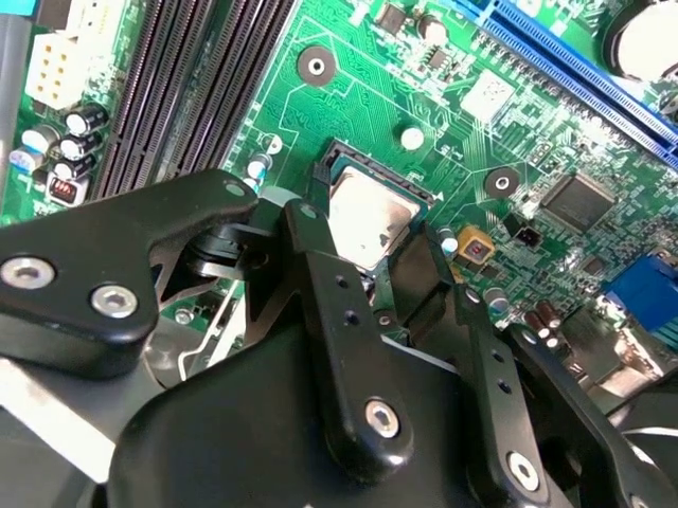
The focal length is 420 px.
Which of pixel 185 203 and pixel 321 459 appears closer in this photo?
pixel 321 459

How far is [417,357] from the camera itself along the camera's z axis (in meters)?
0.092

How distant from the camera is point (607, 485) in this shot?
0.082 meters

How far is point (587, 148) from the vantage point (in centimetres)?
13.9

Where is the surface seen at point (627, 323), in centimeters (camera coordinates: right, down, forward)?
(12.1, 3.0, 17.3)

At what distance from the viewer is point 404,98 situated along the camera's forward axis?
134 millimetres

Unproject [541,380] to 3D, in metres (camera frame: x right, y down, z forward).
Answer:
(0.053, 0.033, 0.108)

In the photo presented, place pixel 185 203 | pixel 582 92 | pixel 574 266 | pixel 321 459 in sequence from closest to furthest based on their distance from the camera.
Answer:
pixel 321 459 < pixel 185 203 < pixel 582 92 < pixel 574 266

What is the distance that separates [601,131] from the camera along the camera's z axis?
0.137 metres

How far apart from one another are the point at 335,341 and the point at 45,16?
0.114 m

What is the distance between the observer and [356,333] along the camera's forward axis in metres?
0.077

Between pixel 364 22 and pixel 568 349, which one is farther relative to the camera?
pixel 568 349

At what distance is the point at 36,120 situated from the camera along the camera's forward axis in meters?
0.140

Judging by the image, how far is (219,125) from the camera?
13.4 cm

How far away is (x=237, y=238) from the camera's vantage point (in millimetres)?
105

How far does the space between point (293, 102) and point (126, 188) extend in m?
0.067

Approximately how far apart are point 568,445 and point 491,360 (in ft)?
0.096

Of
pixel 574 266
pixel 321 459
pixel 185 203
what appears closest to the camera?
pixel 321 459

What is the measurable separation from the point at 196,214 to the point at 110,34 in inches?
2.98

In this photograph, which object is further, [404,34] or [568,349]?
[568,349]

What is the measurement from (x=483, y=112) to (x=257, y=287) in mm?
91

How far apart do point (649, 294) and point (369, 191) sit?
111mm

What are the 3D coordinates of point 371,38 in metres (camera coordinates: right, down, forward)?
(0.010, -0.064, 0.125)
